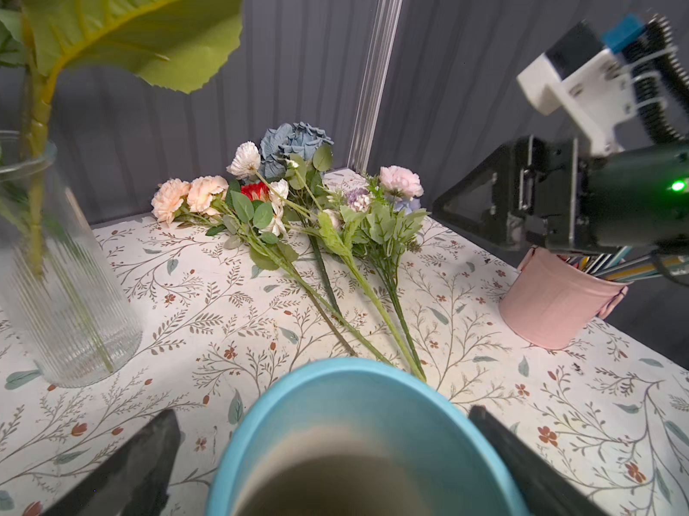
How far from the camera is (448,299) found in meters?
0.446

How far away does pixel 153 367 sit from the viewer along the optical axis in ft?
0.932

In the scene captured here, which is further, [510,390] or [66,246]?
[510,390]

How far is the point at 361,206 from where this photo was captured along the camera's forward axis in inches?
17.39

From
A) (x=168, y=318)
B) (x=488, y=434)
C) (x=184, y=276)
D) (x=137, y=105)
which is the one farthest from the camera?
(x=137, y=105)

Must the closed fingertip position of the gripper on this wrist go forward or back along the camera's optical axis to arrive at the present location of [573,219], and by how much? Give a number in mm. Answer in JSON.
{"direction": "forward", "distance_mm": 94}

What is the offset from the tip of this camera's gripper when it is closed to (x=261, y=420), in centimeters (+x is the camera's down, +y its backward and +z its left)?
(-1.5, 2.7, 1.1)

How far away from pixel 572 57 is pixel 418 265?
0.322 m

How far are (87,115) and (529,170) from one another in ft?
1.748

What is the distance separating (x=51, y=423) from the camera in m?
0.231

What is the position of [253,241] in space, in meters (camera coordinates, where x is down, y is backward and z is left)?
(-0.023, -0.427, 0.138)

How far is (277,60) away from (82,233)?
453mm

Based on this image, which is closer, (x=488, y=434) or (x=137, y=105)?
(x=488, y=434)

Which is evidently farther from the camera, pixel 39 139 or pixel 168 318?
pixel 168 318

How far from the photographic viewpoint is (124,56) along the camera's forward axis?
0.172 m

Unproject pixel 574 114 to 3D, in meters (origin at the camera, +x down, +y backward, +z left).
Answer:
(-0.094, -0.215, -0.158)

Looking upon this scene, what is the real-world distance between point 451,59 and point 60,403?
74.0 cm

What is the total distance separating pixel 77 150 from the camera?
392 millimetres

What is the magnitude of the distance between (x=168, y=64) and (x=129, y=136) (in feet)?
1.092

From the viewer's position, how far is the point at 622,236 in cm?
19.0

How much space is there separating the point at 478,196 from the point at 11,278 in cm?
35.2

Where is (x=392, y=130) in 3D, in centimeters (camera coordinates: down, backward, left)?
(-29.0, -71.4, -11.2)

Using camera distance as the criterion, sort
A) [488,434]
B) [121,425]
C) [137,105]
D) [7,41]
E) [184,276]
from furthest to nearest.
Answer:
[137,105] > [184,276] > [121,425] > [7,41] > [488,434]

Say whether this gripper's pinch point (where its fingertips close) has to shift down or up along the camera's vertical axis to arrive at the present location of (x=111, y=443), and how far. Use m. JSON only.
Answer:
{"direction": "down", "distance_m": 0.097}

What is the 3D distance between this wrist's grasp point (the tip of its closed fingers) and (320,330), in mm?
269

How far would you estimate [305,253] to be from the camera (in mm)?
465

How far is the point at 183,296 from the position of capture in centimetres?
35.6
